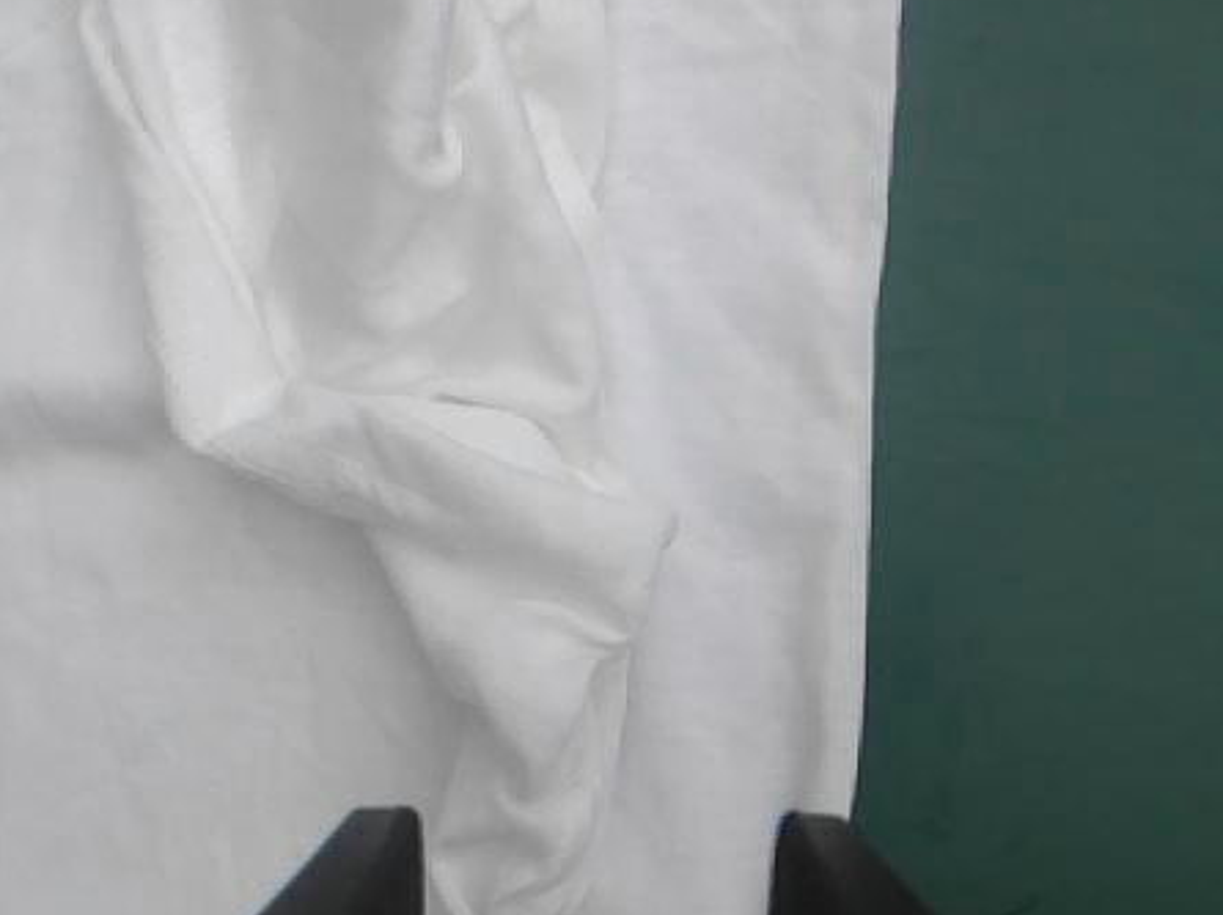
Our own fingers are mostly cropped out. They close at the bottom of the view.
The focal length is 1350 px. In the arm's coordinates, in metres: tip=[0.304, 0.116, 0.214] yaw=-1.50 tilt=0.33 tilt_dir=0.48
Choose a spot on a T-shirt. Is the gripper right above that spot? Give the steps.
T-shirt: pixel (287, 394)
Going straight down, the gripper lands at: (679, 685)
Offset right in the image ≈ -0.072 m
Offset up in the image ≈ 0.052 m
Image right, in the arm's axes = (cos(yaw), sin(yaw)) = (cos(-1.50), sin(-1.50)) = (0.071, -0.997)
Image up, in the arm's axes = (-sin(yaw), cos(yaw)) = (0.997, 0.071)
Move = offset right × image right + offset up × image up = -0.072 × (0.071, -0.997) + 0.052 × (0.997, 0.071) = (0.047, 0.075) m
Target = tip + move = (0.304, 0.116) + (0.047, 0.075) = (0.351, 0.191) m
Distance to move = √(0.047² + 0.075²) = 0.089 m
Lined up (within 0.02 m)? 0.089 ≥ 0.02, so no
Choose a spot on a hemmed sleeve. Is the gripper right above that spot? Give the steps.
Hemmed sleeve: pixel (366, 136)
Going straight down, the gripper lands at: (679, 685)
Offset right in the image ≈ -0.055 m
Offset up in the image ≈ 0.096 m
Image right, in the arm's axes = (cos(yaw), sin(yaw)) = (cos(-1.50), sin(-1.50)) = (0.071, -0.997)
Image up, in the arm's axes = (-sin(yaw), cos(yaw)) = (0.997, 0.071)
Move = offset right × image right + offset up × image up = -0.055 × (0.071, -0.997) + 0.096 × (0.997, 0.071) = (0.092, 0.062) m
Target = tip + move = (0.304, 0.116) + (0.092, 0.062) = (0.396, 0.178) m
Distance to move = √(0.092² + 0.062²) = 0.111 m
Lined up (within 0.02 m)? 0.111 ≥ 0.02, so no
